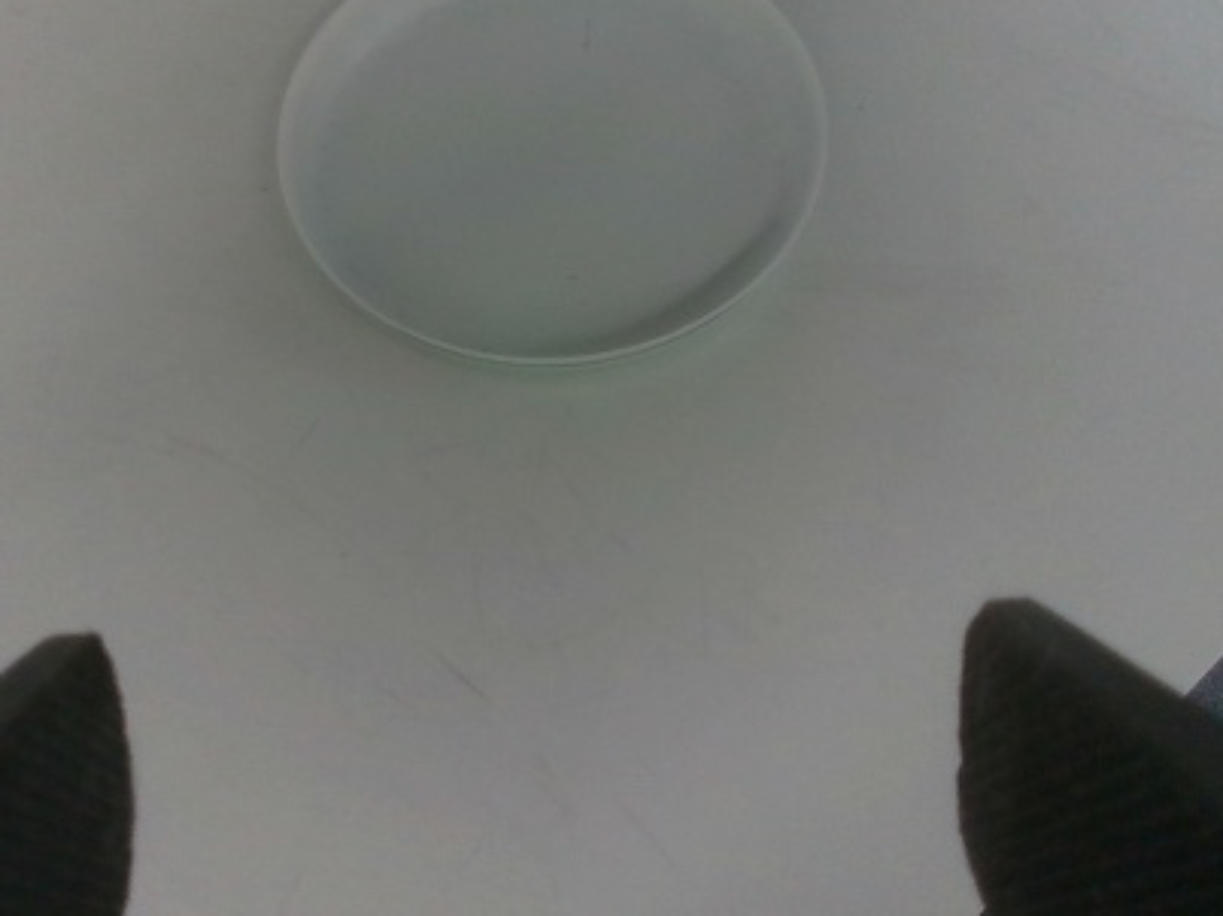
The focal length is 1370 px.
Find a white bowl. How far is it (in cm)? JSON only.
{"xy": [553, 113], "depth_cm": 50.8}
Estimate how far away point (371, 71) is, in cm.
52.4
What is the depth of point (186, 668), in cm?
42.0
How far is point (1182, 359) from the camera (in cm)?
45.4
